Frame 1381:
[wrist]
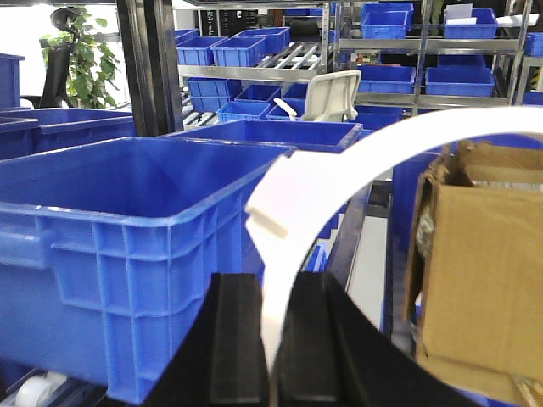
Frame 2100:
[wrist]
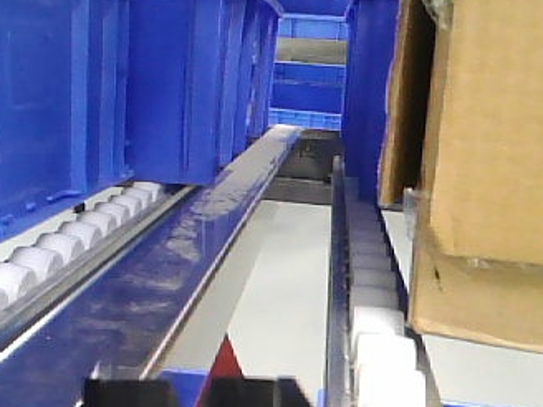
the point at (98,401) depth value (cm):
10.1
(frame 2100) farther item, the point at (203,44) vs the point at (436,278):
point at (203,44)
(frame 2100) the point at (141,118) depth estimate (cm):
64.1
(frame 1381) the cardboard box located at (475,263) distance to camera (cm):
35.5
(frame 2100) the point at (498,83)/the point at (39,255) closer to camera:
point at (498,83)
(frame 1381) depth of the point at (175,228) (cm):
31.5
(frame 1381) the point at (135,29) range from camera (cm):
85.8
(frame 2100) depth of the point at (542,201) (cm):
29.5
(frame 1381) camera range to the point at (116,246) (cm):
32.1
